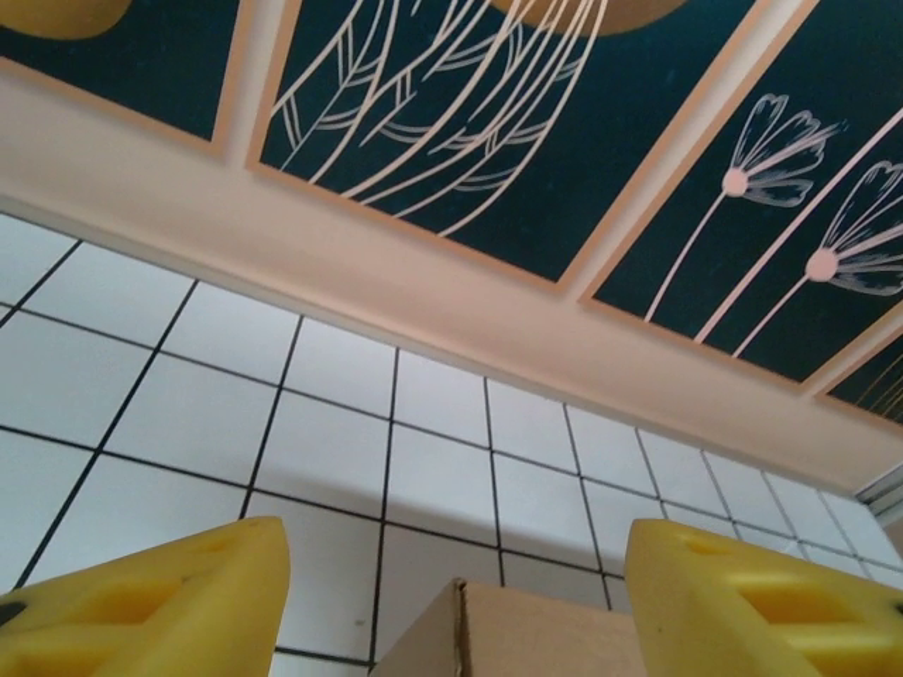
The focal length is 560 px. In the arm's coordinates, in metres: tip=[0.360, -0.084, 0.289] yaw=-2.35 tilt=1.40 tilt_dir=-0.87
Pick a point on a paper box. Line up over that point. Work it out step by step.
Paper box: at (494, 631)
Going straight down, the gripper lands: below the image
Offset right in the image ~ 0.077 m
Offset up in the image ~ 0.050 m
Image right, in the arm's axes = (cos(yaw), sin(yaw)) = (cos(-2.35), sin(-2.35)) = (-0.703, -0.711)
Image up, in the arm's axes = (-sin(yaw), cos(yaw)) = (0.711, -0.703)
Move = offset right * image right + offset up * image up = 0.077 * (-0.703, -0.711) + 0.050 * (0.711, -0.703) = (-0.019, -0.090) m
Target = tip + move = (0.360, -0.084) + (-0.019, -0.090) = (0.341, -0.174) m
Distance to move = sqrt((-0.019)**2 + (-0.090)**2) = 0.092 m
Already lined up (within 0.02 m)? 0.092 >= 0.02, so no
